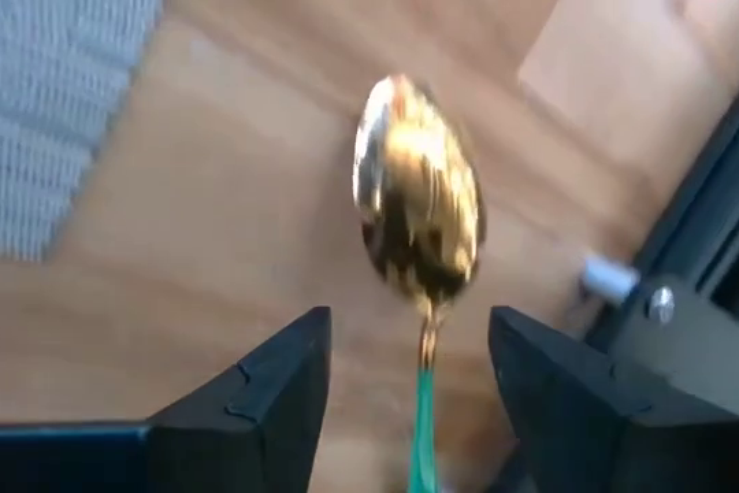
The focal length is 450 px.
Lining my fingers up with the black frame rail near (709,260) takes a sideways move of 12.0cm to the right.
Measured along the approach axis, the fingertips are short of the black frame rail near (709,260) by 6.2cm.
